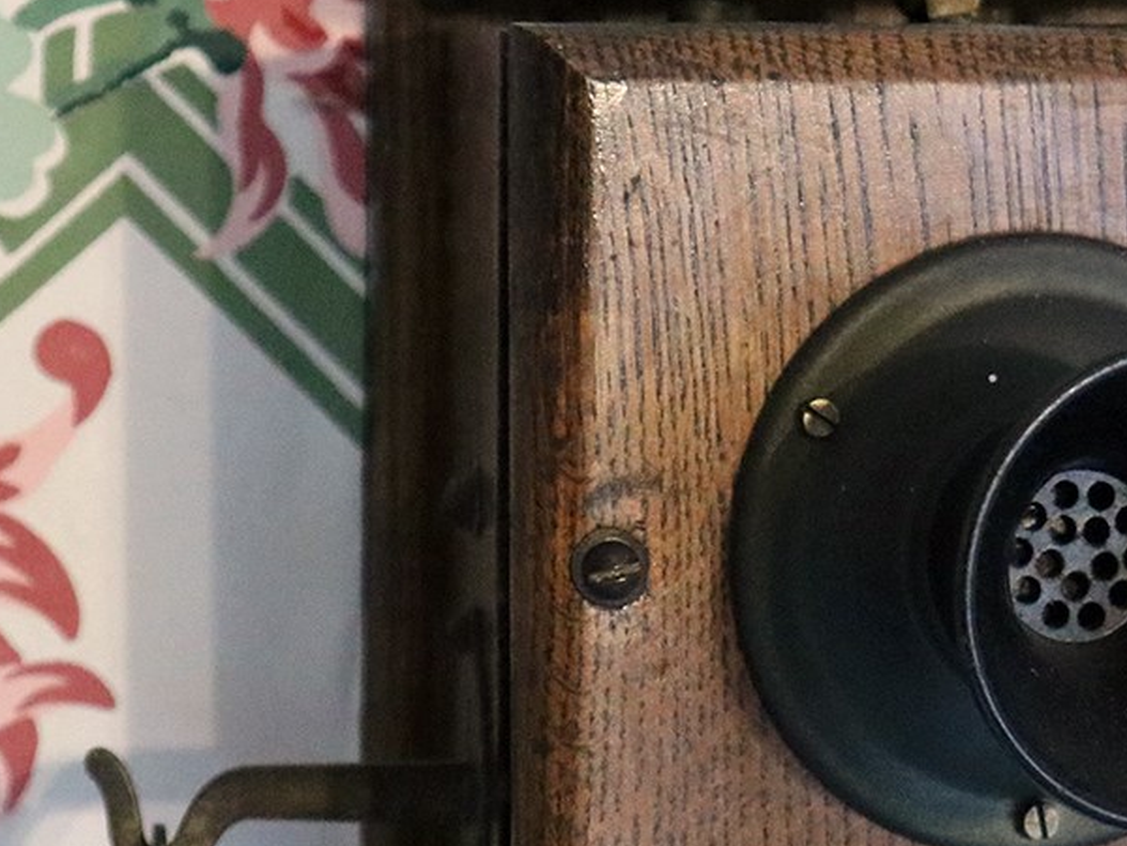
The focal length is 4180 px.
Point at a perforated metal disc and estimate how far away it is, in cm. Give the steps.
Position in the image: (1082, 557)
Endpoints: (1062, 643), (1101, 474)
Apparent span = √((1101 - 1062)² + (643 - 474)²) = 173 px
True span ≈ 2.5 cm
Depth = focal length × true span / apparent span = 4180 × 2.5 / 173 = 60.4 cm
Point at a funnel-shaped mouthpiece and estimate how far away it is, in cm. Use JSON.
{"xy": [1067, 553], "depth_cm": 60.2}
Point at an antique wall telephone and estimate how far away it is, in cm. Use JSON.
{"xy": [819, 561], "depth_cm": 59.1}
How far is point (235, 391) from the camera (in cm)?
67.3
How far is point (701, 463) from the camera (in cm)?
58.9
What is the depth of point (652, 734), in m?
0.591
